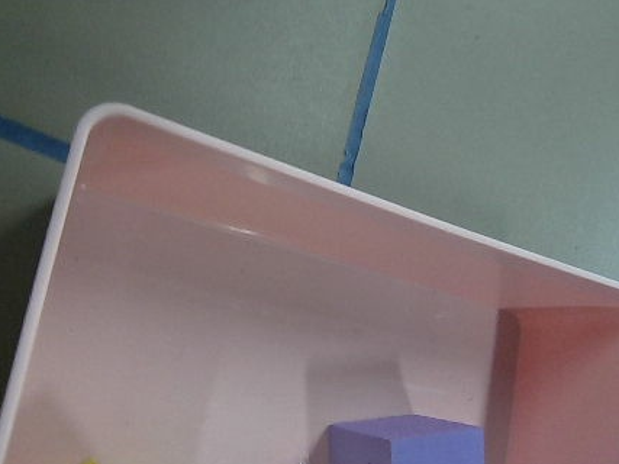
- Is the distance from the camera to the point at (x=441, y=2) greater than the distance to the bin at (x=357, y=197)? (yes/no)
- Yes.
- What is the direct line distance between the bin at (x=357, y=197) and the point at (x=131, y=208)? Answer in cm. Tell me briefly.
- The estimated distance from the point at (x=131, y=208) to the bin at (x=357, y=197) is 12.4 centimeters.
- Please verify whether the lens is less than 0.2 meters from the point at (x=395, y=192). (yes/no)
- No.
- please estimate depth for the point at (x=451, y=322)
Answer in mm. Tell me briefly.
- The point at (x=451, y=322) is at a depth of 425 millimeters.
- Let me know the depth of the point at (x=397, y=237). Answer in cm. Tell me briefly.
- The distance from the camera to the point at (x=397, y=237) is 32.4 centimeters.
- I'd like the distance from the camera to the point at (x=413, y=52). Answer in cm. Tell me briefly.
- The distance from the camera to the point at (x=413, y=52) is 44.0 centimeters.
